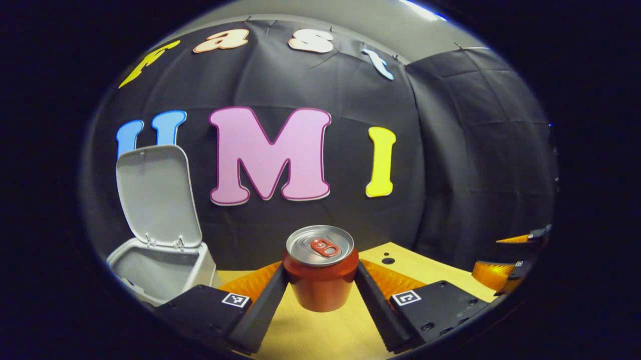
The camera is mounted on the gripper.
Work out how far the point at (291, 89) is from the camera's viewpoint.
around 40.9 cm

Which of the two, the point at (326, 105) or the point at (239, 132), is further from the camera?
the point at (326, 105)

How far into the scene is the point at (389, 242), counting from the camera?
around 68.2 cm

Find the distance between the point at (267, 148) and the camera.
around 41.8 cm

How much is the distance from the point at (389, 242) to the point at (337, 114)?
around 67.6 cm

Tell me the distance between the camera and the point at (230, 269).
around 46.4 cm

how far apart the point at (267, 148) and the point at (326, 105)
around 24.4 cm

